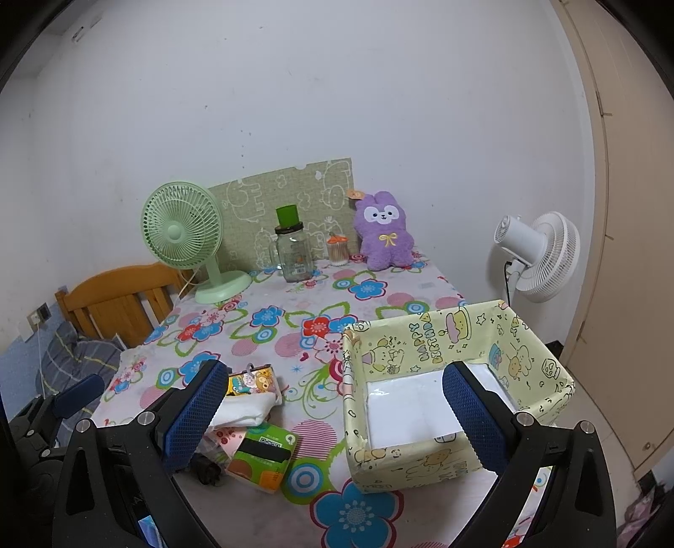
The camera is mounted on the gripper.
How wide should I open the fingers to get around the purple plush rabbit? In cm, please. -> about 11.6 cm
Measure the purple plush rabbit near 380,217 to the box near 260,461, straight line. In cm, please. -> about 57.6 cm
